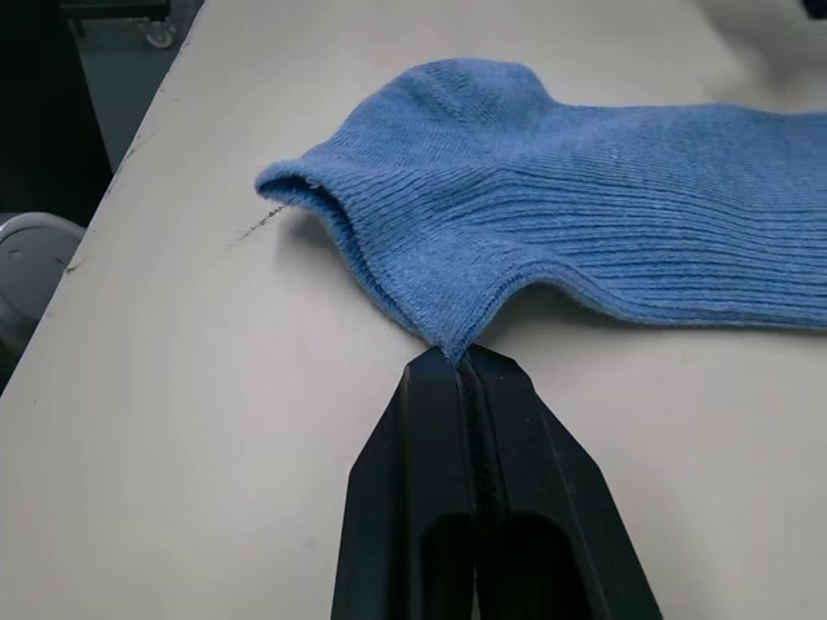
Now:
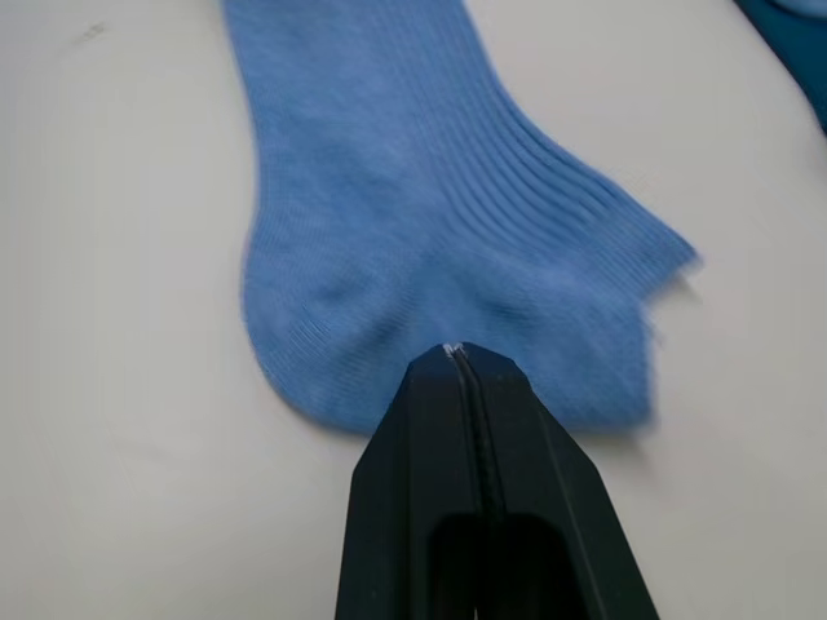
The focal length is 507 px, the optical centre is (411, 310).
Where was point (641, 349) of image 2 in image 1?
out of view
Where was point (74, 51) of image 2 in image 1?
[228, 249]
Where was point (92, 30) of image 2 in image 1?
[255, 217]
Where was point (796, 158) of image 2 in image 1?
out of view
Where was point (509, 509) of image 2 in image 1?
on the gripper
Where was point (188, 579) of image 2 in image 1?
out of view
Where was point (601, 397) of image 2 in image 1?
out of view
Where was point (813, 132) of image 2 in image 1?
out of view
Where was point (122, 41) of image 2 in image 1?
[285, 241]
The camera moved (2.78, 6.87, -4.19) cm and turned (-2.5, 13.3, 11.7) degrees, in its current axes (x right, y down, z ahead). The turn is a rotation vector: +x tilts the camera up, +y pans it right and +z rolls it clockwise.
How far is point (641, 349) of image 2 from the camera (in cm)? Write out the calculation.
In image 1: out of view, so can't triangulate
Depth ≈ 10.1 cm
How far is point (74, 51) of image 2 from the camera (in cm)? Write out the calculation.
In image 1: (228, 249)
Lens distortion: small
Without the rotation = (228, 249) rotated by (2.5, -13.3, -11.7) degrees = (67, 274)
Shift in y = 274 - 51 = 223 px
Pixels from centre = 274 - 310 = -36 px
Depth = (focal length · move down - pixels from centre · move ahead) / shift = (507 · 6.87 - (-36) · (-4.19)) / 223 = (3483.09 - 150.84) / 223 = 3332.25 / 223 = 14.9 cm
